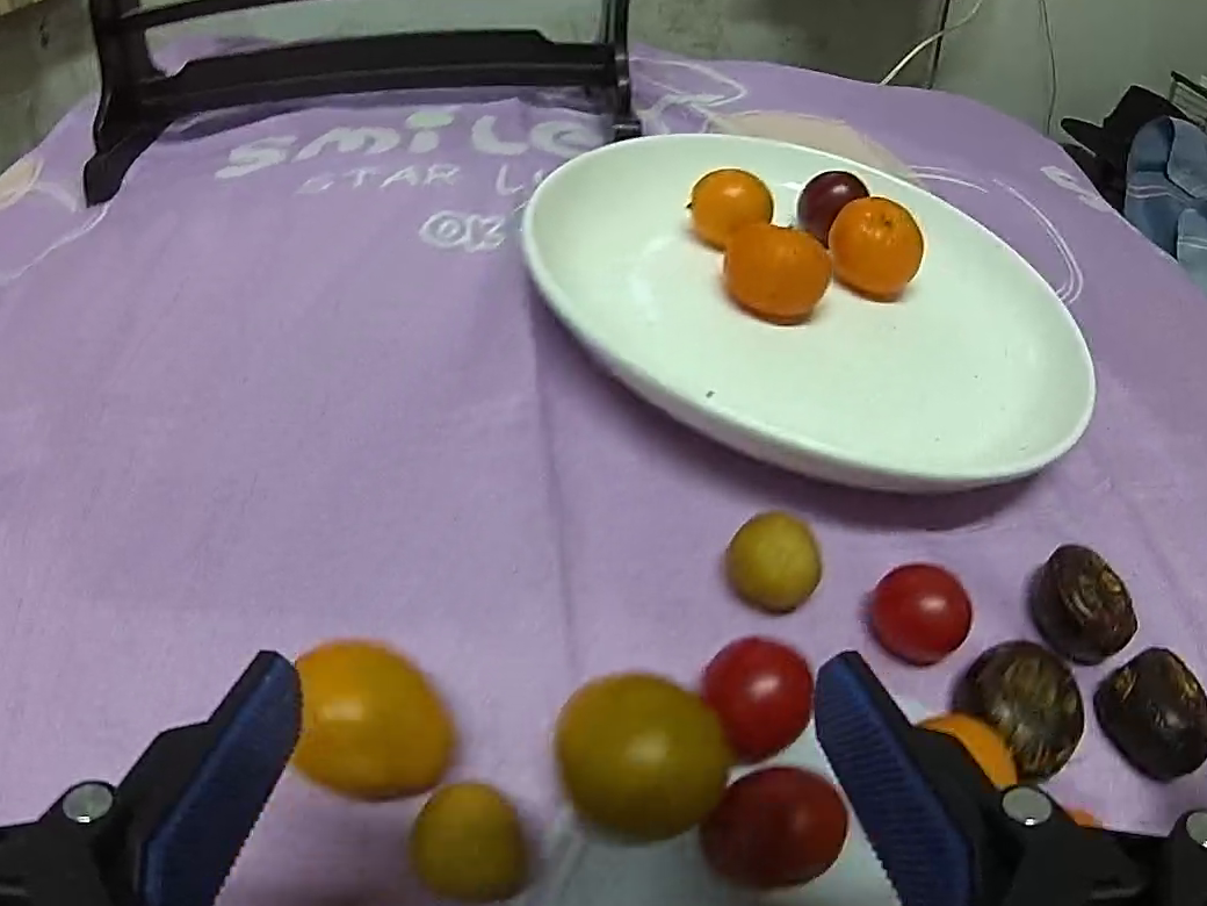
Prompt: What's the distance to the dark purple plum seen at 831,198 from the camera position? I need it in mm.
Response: 316 mm

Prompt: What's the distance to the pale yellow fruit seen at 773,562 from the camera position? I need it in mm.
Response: 184 mm

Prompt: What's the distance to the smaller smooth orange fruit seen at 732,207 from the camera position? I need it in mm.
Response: 302 mm

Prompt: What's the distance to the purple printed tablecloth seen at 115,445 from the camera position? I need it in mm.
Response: 222 mm

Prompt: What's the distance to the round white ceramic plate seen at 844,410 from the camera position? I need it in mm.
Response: 251 mm

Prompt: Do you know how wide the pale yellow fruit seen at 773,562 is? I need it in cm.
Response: 2.7 cm

